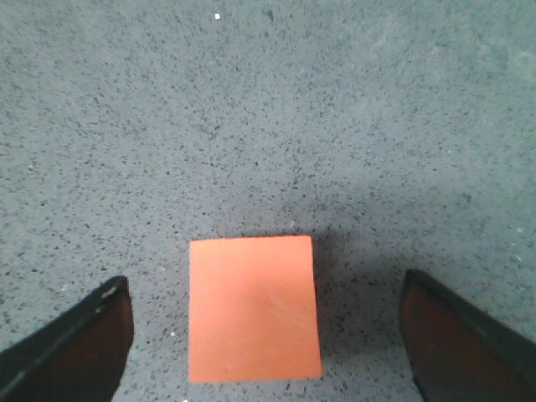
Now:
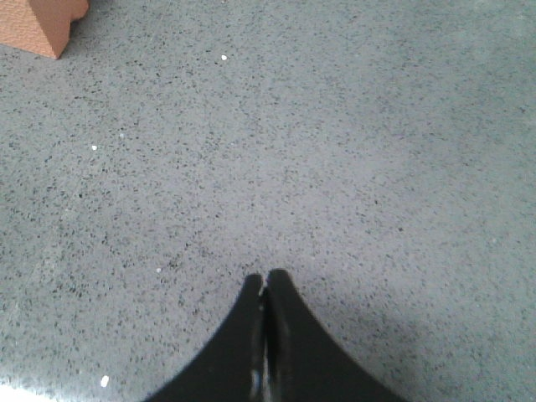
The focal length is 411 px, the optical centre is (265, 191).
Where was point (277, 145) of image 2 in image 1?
[143, 381]
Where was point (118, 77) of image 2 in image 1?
out of view
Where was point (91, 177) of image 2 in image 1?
out of view
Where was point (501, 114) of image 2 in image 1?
[440, 213]
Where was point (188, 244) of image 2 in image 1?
out of view
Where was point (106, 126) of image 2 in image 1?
out of view
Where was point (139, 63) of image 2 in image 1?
out of view
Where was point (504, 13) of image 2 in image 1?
[415, 49]
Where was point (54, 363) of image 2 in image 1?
out of view
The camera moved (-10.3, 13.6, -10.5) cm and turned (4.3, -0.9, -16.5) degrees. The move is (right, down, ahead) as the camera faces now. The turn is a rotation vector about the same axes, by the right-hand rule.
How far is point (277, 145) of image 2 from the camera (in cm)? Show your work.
Same point in image 1: (143, 381)
Lens distortion: small
Without the rotation = (143, 381) rotated by (-4.3, 0.9, 16.5) degrees = (91, 375)
Shift in y = 375 − 145 = 230 px
Pixels from centre = 375 − 191 = 184 px
Depth = (focal length × move down − pixels from centre × move ahead) / shift = (411 × 13.6 − 184 × (-10.5)) / 230 = (5589.6 − (-1932)) / 230 = 7521.6 / 230 = 32.7 cm
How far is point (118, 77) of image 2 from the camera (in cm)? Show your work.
Same point in image 1: out of view, so can't triangulate
Depth by eye ≈ 33.7 cm
